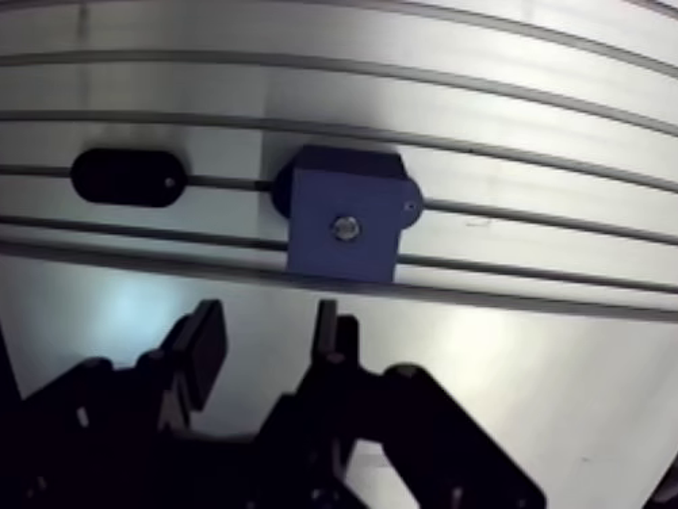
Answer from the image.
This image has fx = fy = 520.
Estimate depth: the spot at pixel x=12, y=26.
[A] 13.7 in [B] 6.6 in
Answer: A
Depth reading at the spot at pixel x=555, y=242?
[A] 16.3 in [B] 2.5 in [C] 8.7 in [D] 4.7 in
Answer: A
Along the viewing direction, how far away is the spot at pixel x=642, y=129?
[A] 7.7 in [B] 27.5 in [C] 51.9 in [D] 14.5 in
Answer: D
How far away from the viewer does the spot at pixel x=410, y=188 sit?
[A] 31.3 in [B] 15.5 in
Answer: B
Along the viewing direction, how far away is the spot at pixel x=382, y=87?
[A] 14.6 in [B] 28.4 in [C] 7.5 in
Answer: A
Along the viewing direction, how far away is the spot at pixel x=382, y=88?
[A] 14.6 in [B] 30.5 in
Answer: A
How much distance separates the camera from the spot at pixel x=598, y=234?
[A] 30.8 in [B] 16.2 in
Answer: B
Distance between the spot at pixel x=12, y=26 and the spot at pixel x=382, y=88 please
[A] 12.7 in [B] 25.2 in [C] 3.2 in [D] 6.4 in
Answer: A
